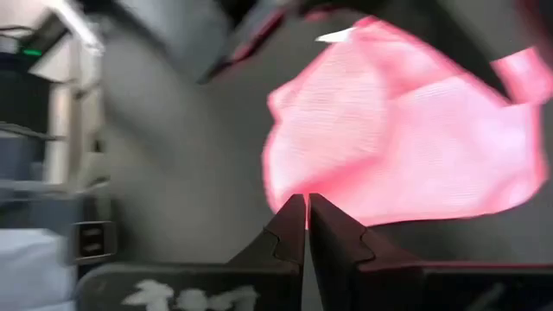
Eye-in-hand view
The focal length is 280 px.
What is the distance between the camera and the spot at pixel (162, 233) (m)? 0.311 m.
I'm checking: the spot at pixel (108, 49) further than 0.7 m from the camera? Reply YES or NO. NO.
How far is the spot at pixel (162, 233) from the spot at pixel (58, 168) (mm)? 2369 mm.
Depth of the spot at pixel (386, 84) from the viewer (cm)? 21.6 cm.
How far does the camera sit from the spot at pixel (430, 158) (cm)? 19.8 cm.
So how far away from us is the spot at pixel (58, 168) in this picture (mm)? 2109 mm.
